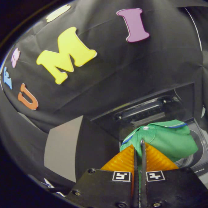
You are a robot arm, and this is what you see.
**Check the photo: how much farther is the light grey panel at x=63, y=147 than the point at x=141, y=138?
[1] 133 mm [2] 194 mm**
2

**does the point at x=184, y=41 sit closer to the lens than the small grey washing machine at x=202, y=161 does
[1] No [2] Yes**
1

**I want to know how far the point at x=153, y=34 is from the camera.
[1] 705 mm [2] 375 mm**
2

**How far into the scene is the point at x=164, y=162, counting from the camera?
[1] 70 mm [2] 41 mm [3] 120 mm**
1

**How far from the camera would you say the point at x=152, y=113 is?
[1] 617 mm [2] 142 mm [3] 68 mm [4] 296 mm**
4

